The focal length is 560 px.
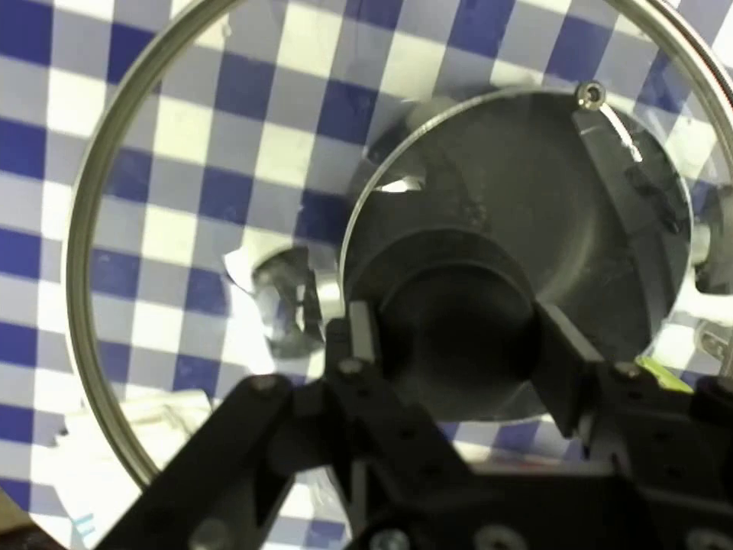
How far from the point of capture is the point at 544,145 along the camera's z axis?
0.208 m

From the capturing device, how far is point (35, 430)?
522mm

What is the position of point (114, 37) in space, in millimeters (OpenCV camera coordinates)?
(-184, -174, 404)

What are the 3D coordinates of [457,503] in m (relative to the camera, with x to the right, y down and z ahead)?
(0.013, 0.032, 0.079)

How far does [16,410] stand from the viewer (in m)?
0.511

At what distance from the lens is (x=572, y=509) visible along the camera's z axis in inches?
3.51

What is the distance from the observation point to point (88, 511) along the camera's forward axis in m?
0.535

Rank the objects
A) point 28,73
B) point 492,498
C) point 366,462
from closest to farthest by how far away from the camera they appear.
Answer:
1. point 492,498
2. point 366,462
3. point 28,73

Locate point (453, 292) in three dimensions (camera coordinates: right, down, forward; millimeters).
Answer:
(24, 5, 154)

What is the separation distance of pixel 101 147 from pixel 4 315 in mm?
372

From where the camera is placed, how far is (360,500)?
0.108 m

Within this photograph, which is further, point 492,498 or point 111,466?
point 111,466

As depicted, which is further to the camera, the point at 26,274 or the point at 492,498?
the point at 26,274

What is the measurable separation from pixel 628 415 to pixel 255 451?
0.068 m

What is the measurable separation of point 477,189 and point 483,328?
71 millimetres

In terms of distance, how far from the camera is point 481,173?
8.15 inches

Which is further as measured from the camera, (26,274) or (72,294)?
(26,274)

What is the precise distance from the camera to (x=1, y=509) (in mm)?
1444

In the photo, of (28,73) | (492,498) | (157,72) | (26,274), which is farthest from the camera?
(26,274)

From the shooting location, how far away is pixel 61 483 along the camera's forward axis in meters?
0.535

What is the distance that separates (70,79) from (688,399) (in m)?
0.445

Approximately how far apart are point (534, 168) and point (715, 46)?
0.344 metres
